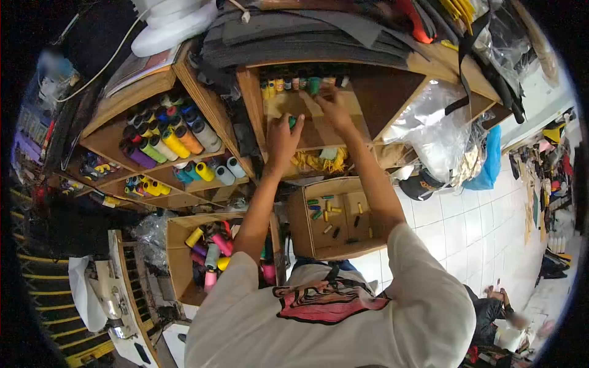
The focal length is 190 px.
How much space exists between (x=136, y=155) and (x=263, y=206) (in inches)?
15.56

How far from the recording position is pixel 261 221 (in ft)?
1.28

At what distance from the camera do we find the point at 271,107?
55.4 centimetres

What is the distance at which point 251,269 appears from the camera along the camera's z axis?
347mm

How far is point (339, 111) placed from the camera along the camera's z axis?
39.9cm

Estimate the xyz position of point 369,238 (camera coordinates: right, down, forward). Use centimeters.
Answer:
(36.3, 25.5, 90.0)

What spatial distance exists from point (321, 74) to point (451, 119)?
1.536 ft

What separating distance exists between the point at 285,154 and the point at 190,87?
0.26 metres

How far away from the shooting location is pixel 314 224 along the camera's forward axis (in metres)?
0.94

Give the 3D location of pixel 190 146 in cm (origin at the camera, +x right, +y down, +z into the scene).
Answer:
(-28.2, -11.2, 42.6)

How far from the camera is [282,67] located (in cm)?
51.6

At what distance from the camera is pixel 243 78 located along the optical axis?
26.5cm

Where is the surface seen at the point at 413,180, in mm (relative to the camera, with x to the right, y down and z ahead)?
(922, -70, 1314)

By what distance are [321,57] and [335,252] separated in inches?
34.39

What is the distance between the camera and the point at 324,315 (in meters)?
0.22

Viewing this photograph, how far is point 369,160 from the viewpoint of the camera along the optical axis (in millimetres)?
381
